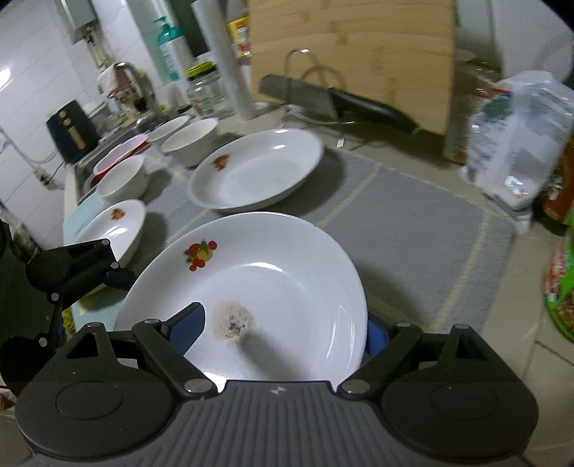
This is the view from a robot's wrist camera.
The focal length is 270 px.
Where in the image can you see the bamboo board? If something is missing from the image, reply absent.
x=352, y=61

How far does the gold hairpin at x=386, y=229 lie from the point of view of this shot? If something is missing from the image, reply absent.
absent

